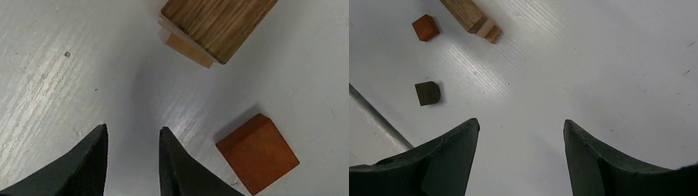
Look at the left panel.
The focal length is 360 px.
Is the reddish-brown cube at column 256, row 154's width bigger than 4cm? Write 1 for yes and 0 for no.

0

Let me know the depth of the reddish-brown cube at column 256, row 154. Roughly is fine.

18cm

